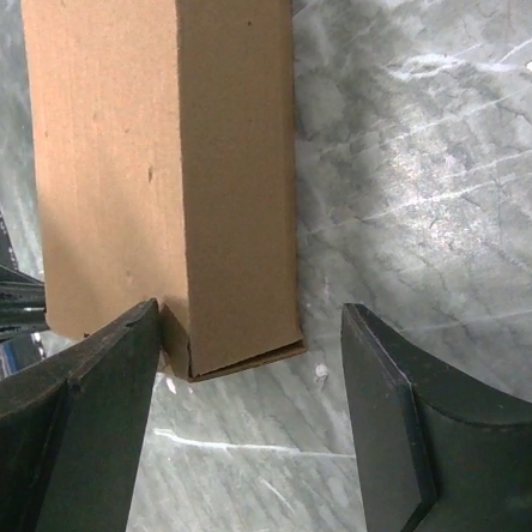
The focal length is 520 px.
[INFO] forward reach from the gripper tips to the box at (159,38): 5 centimetres
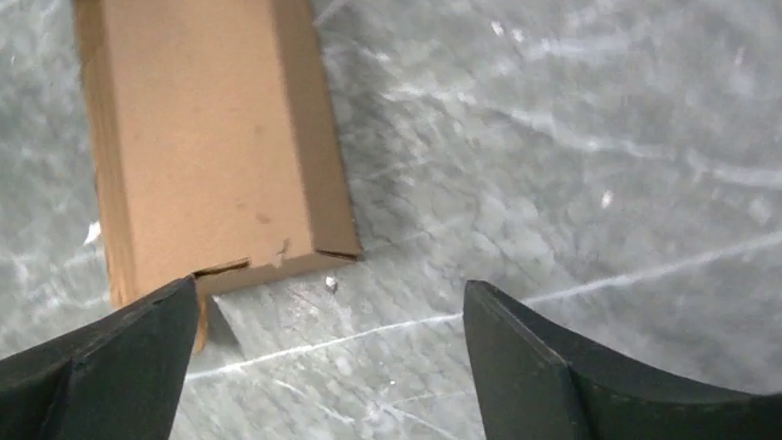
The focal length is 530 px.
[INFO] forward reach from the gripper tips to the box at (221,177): 8 centimetres
